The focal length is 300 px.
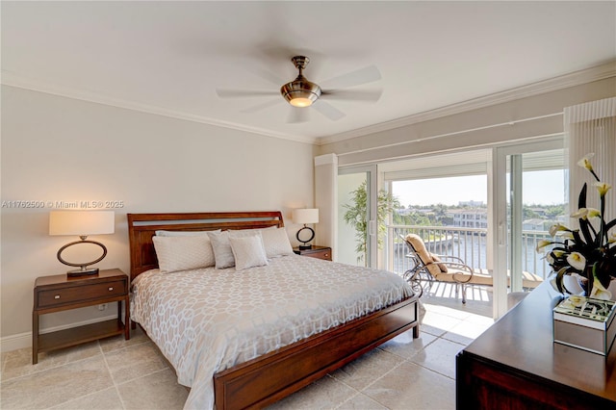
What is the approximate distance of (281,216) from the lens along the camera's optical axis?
4848 mm

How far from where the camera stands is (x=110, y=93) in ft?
10.5

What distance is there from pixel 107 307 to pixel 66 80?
7.87 feet

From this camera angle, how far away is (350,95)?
245cm

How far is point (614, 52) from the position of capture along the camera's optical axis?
2.43 meters

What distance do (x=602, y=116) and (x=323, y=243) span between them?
3788 millimetres

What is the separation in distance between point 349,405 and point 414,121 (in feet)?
11.3

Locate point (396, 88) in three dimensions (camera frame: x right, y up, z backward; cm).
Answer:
(92, 123, -312)

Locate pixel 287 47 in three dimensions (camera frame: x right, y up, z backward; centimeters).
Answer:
(-16, 122, -230)

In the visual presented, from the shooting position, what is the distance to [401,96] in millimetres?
3361

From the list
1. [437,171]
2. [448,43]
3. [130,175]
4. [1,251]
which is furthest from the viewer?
[437,171]

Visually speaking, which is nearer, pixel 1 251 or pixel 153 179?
pixel 1 251

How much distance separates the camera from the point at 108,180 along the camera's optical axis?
10.9ft

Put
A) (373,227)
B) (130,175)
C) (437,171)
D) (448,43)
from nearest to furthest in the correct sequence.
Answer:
(448,43) → (130,175) → (373,227) → (437,171)

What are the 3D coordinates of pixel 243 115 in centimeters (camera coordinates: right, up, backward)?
(-87, 121, -399)

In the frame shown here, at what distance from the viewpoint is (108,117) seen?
3.34m

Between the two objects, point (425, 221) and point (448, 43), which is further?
point (425, 221)

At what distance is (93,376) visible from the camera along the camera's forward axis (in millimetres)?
2398

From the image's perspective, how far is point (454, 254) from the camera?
18.0 ft

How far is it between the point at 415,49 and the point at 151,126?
305 cm

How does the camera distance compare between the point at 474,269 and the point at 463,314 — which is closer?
the point at 463,314

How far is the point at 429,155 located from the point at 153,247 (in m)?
3.69

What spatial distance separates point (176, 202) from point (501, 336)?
3.64 m
